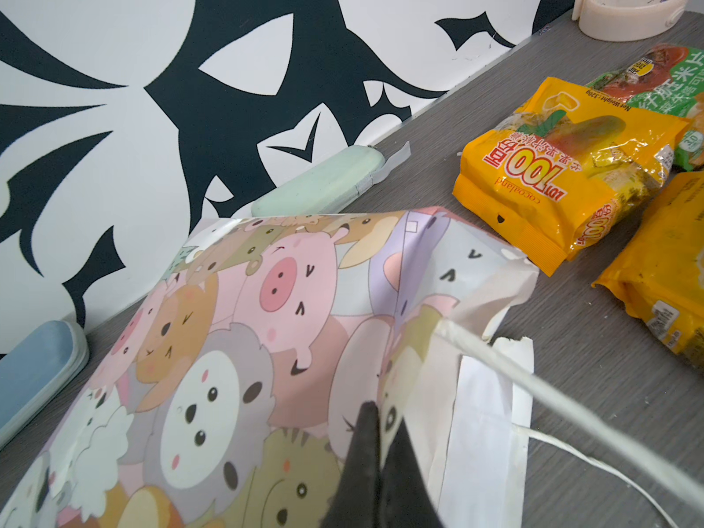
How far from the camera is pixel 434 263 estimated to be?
115 mm

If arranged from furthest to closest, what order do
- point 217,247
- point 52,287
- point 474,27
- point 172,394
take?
point 474,27, point 52,287, point 217,247, point 172,394

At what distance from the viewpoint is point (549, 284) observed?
0.840 feet

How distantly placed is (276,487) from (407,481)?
0.272 feet

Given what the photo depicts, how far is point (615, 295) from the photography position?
9.17 inches

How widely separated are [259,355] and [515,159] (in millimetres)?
260

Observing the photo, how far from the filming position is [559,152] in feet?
0.79

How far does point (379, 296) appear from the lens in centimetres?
13.4

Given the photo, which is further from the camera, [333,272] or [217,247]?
[217,247]

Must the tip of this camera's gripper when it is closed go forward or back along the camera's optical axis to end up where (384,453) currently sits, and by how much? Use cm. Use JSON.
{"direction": "back", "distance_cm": 2.2}

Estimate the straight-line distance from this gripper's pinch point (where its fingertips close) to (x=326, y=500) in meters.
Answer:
0.04

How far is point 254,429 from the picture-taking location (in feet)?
0.46

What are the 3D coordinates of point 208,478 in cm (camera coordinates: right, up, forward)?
(-6.4, -9.0, 14.3)

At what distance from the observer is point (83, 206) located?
0.36m

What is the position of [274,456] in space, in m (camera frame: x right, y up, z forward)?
(-0.031, -0.075, 0.129)

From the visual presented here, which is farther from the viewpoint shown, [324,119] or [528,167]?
[324,119]

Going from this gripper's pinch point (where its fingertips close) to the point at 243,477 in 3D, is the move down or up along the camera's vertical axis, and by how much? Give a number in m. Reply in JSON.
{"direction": "down", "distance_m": 0.037}

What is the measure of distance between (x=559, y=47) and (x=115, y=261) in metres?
0.69

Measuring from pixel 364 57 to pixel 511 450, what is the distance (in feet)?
1.43

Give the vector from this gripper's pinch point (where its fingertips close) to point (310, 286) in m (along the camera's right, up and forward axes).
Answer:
(-0.029, 0.037, 0.063)

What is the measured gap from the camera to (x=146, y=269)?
43.7cm

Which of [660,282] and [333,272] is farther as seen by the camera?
[660,282]

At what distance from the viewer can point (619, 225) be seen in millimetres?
259

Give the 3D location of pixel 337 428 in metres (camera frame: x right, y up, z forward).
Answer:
(-0.005, -0.060, 0.118)

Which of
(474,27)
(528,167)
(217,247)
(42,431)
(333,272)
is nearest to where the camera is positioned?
(333,272)

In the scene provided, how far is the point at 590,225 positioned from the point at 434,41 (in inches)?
13.53

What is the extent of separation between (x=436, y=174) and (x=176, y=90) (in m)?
0.31
